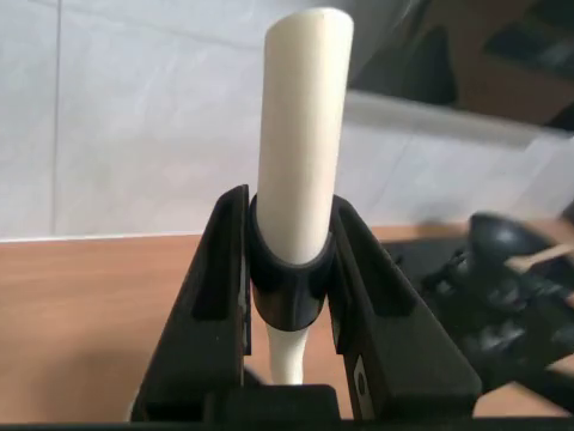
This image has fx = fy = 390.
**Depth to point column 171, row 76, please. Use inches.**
23.8 inches

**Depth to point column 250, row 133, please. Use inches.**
29.6 inches

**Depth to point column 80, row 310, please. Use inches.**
22.0 inches

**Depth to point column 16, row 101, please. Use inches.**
20.3 inches

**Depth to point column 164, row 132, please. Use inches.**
26.1 inches

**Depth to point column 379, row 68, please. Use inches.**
23.0 inches

